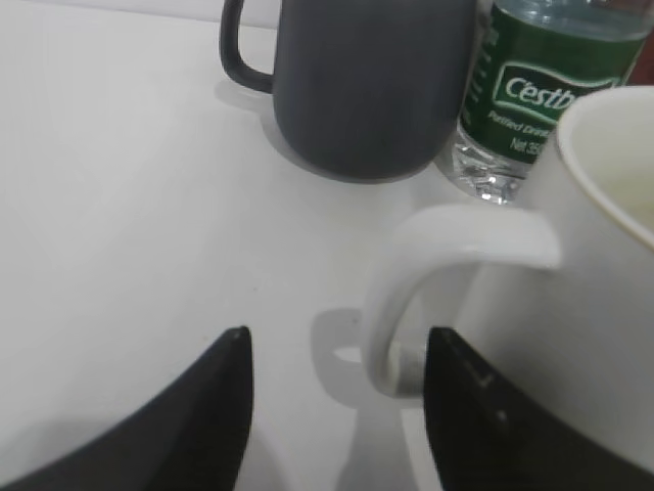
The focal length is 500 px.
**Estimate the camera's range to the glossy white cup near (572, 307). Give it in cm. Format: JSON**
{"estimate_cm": 9.3}

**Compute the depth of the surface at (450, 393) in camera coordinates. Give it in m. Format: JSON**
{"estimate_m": 0.098}

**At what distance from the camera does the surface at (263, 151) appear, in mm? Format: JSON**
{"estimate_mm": 245}

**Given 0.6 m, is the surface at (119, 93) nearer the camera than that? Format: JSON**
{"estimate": true}

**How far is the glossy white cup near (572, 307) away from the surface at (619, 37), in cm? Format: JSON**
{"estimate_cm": 12.9}

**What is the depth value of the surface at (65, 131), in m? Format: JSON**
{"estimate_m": 0.244}

